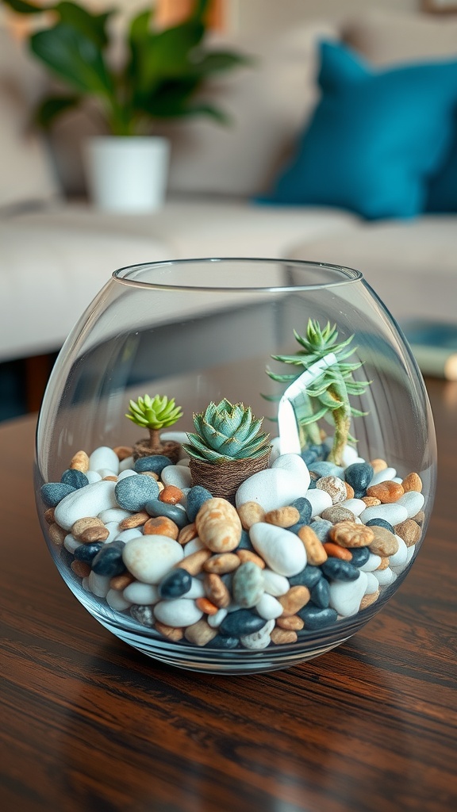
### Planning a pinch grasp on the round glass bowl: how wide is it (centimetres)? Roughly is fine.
25 cm

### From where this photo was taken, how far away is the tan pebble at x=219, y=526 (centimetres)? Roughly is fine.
74 cm

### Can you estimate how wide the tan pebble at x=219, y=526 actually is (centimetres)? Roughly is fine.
3 cm

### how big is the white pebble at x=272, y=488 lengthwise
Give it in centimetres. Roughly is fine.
4 cm

